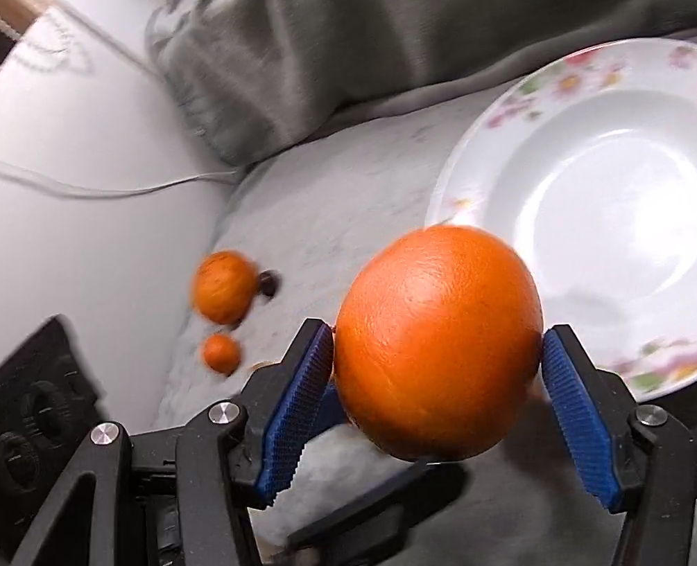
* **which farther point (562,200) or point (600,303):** point (562,200)
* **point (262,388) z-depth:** 91 mm
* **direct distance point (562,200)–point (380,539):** 174 mm
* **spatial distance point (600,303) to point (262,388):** 143 mm
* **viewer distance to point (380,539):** 95 mm
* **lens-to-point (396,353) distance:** 101 mm
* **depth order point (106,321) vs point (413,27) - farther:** point (106,321)
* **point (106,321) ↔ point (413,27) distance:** 478 mm
